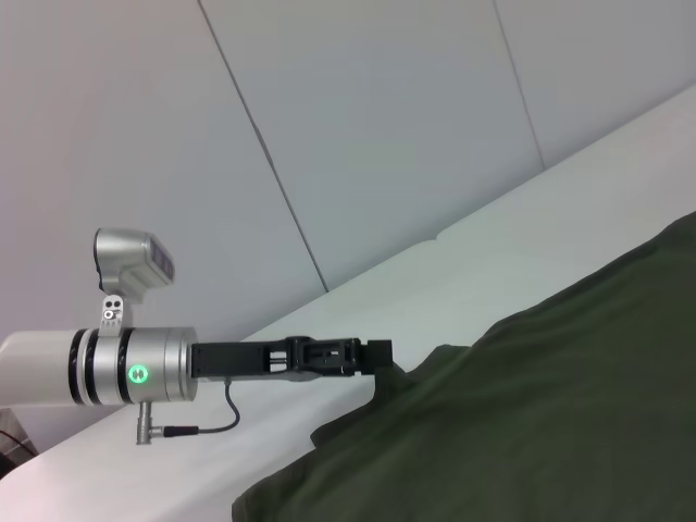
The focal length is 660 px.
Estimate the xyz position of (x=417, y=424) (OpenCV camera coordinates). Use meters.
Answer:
(0.046, 0.117, 0.479)

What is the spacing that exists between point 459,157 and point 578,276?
36.7cm

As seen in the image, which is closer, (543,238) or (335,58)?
(543,238)

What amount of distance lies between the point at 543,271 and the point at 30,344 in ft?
1.515

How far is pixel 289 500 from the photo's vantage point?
45.5cm

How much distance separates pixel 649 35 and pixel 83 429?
99.4 cm

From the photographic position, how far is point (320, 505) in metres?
0.438

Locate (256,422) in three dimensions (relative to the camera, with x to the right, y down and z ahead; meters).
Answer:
(-0.091, 0.147, 0.610)

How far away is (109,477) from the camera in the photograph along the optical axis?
2.039 feet

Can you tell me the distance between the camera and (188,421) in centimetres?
67.4

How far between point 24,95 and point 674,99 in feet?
3.062

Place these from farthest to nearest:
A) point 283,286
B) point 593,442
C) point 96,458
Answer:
point 283,286, point 96,458, point 593,442

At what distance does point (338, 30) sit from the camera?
2.743 feet

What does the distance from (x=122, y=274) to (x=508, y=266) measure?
1.330 ft

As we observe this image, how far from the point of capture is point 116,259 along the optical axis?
472 millimetres

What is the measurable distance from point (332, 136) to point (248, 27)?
16.5 centimetres

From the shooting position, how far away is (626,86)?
104.5cm

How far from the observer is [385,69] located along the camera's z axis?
87.2cm

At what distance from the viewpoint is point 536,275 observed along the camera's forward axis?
2.164 ft

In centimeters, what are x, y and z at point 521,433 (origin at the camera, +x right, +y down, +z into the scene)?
(10.8, 11.0, 42.9)

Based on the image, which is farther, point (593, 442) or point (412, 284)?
point (412, 284)

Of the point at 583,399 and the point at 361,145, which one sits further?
the point at 361,145

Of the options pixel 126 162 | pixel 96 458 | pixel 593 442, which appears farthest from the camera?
pixel 126 162
